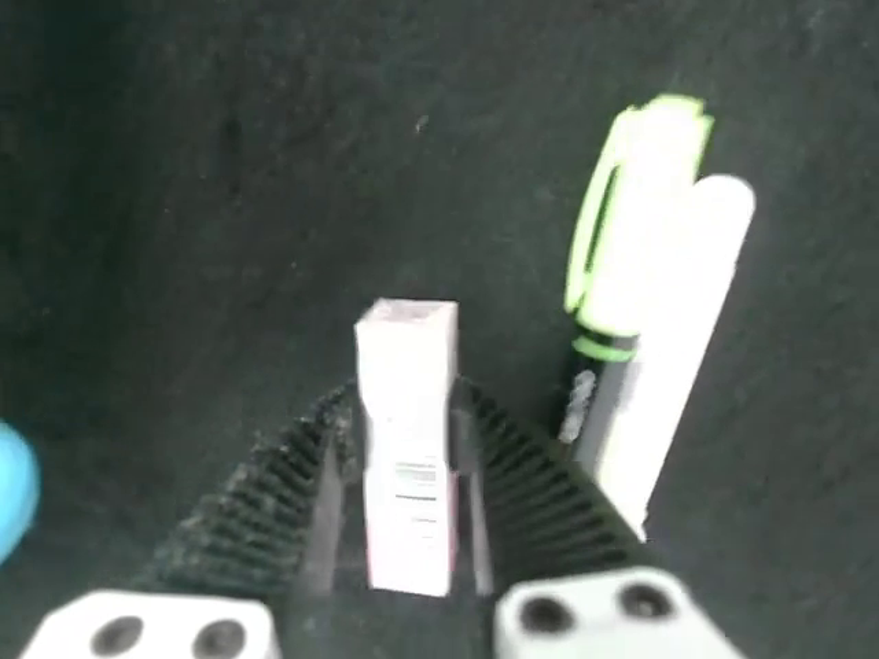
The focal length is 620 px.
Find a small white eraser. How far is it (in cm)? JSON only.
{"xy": [407, 337], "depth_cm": 11.4}
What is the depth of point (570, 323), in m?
0.13
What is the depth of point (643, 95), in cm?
11.4
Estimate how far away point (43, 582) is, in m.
0.15
